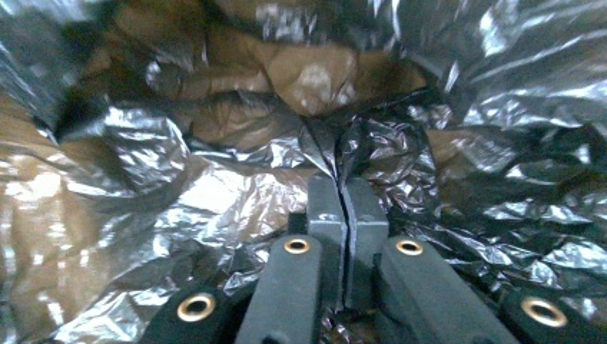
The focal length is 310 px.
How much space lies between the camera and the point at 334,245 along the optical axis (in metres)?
0.082
